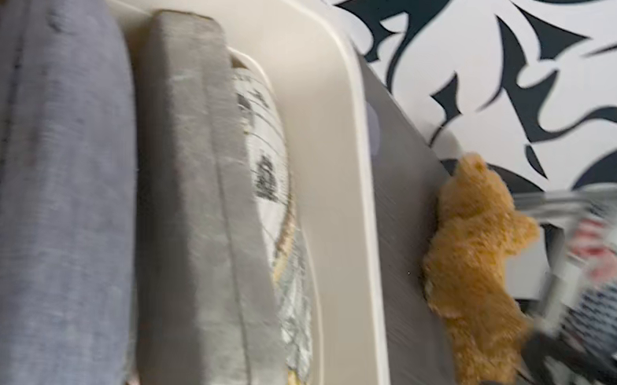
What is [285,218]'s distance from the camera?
0.26m

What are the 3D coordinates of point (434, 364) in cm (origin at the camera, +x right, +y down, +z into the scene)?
(15.7, 21.2, 79.8)

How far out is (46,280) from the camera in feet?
0.43

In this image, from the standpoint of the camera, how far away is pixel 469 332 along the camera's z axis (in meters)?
0.78

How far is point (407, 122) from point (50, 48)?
2.356 ft

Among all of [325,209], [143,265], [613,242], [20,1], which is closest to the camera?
[20,1]

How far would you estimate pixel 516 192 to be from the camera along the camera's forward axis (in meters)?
1.04

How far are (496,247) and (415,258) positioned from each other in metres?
0.10

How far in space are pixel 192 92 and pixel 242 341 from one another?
0.09 m

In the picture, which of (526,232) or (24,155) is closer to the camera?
(24,155)

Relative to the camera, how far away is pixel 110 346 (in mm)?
155

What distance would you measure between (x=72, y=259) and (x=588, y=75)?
0.78m

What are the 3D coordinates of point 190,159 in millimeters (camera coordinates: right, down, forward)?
(-46, -12, 201)

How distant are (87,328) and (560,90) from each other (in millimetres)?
796

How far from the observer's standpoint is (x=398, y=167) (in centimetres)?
78.2

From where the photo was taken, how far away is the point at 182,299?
185 mm

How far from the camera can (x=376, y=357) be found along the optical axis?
0.28 m

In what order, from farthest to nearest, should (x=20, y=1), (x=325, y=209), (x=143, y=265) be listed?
1. (x=325, y=209)
2. (x=143, y=265)
3. (x=20, y=1)

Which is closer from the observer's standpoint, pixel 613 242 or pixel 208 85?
pixel 208 85

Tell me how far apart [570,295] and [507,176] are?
70.4cm

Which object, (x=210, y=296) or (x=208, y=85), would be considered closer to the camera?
(x=210, y=296)

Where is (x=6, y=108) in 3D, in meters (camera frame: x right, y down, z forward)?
(-0.090, -0.023, 0.142)

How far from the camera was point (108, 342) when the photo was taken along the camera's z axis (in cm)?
15.4
